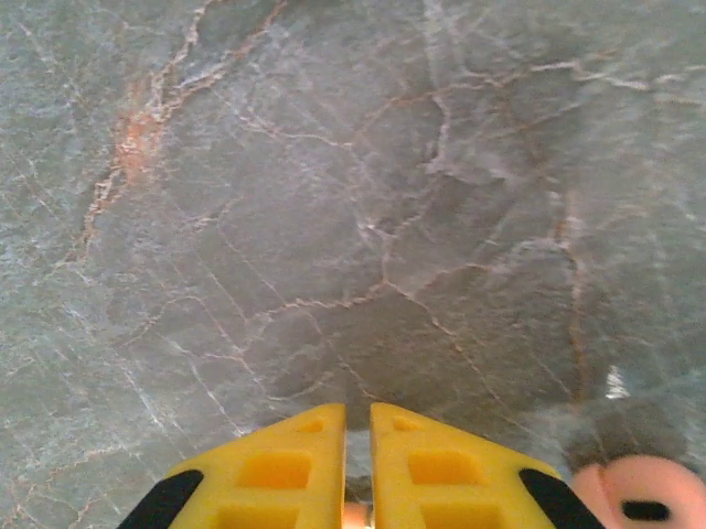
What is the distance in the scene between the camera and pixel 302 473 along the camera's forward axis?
0.223ft

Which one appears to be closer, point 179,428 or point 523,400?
point 523,400

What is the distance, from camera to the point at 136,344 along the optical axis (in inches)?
4.22

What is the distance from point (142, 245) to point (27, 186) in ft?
0.109

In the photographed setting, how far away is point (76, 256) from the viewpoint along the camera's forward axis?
0.340 ft

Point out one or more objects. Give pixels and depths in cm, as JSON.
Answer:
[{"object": "coral earbud", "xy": [631, 501], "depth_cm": 7.2}]

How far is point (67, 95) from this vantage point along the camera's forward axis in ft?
0.296

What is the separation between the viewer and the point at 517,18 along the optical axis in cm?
6.5

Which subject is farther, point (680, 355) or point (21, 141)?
point (21, 141)

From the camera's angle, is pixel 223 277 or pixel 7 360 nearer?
pixel 223 277

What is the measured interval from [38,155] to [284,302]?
6.6 cm

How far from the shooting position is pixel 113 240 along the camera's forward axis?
0.325 ft

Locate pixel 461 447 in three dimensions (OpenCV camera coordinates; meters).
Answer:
(0.017, 0.031, 0.070)

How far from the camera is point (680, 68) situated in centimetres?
6.1

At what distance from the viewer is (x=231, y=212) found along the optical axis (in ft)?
0.290

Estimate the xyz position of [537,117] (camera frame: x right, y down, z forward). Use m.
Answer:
(0.029, -0.023, 0.068)

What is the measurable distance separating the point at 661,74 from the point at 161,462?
141 millimetres

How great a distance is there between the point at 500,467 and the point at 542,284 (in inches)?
1.23
